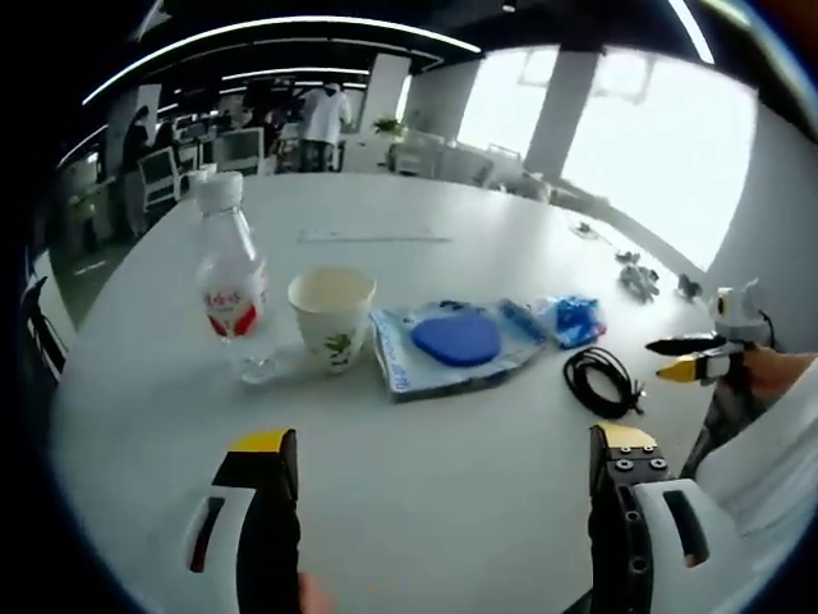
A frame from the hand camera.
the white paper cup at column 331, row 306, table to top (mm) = 82
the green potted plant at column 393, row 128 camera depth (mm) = 2864
